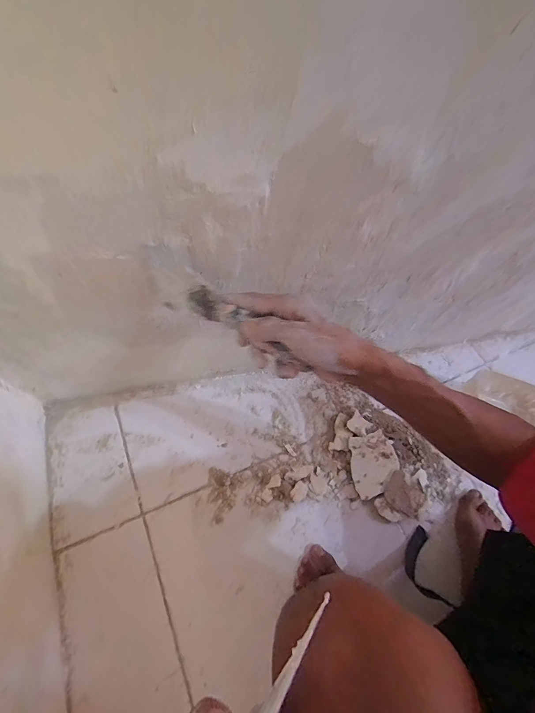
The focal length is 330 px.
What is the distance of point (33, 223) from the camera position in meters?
0.275

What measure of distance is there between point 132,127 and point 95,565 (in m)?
0.569

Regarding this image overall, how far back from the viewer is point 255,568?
0.527 meters

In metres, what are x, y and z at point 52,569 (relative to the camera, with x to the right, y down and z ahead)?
(-0.315, 0.312, 0.481)

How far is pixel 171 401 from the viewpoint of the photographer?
625 millimetres

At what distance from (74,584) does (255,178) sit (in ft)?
1.946

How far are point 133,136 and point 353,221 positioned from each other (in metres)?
0.225

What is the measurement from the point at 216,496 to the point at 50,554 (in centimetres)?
25.2

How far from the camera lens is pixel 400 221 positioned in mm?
373

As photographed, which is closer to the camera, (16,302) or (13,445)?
(16,302)

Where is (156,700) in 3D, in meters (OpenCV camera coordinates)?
(-0.149, 0.461, 0.441)

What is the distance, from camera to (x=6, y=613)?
362mm

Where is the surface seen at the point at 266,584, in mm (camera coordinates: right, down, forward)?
(-2, 360, 519)

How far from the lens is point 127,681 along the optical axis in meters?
0.445

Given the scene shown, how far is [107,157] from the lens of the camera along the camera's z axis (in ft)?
0.788

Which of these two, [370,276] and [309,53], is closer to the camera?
[309,53]

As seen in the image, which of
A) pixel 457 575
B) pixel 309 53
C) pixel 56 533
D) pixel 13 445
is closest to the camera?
pixel 309 53

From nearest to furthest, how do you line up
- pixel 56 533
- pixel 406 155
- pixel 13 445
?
pixel 406 155, pixel 13 445, pixel 56 533

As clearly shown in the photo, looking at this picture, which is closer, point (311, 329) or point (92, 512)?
point (311, 329)

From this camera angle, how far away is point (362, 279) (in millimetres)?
465

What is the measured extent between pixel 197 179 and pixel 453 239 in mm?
349

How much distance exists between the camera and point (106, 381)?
0.588 meters

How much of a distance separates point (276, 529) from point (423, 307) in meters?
0.463
